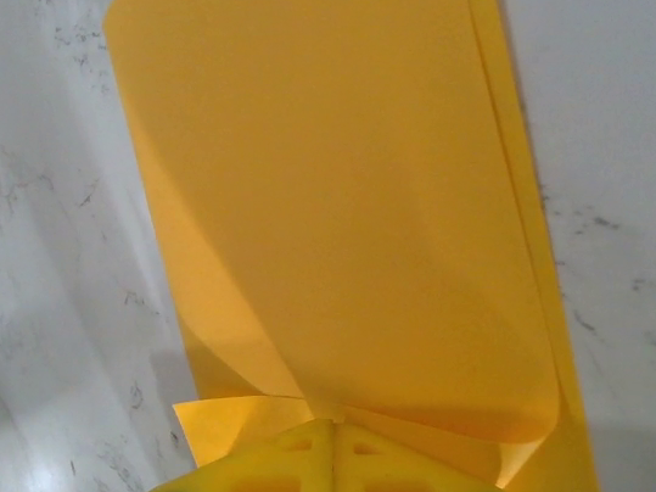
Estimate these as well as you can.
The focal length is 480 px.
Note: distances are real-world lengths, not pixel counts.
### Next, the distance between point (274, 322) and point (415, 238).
~0.042 m.

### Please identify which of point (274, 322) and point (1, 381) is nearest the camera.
Point (274, 322).

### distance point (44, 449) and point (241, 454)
~0.276 m.

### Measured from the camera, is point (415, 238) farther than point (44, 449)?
No.

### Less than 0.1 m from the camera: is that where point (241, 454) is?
Yes.

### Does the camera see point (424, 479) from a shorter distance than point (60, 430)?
Yes.

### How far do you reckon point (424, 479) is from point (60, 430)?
~0.246 m.

